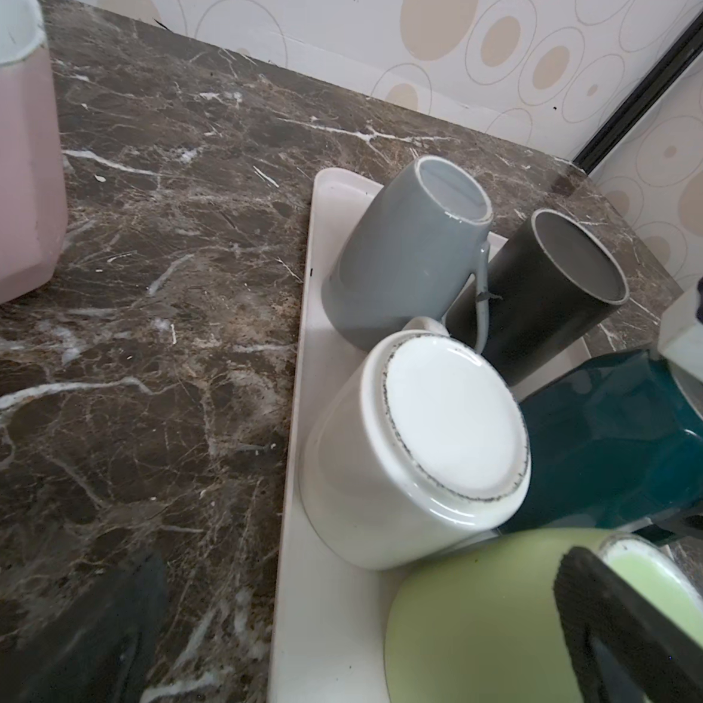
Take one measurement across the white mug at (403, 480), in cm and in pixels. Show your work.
True size: about 10.7 cm
Opposite edges: (343, 557), (492, 368)
Size in pixels = sqrt((492 - 343)^2 + (557 - 368)^2) = 241 px
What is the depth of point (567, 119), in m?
0.699
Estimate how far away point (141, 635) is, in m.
0.085
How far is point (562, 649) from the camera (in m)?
0.115
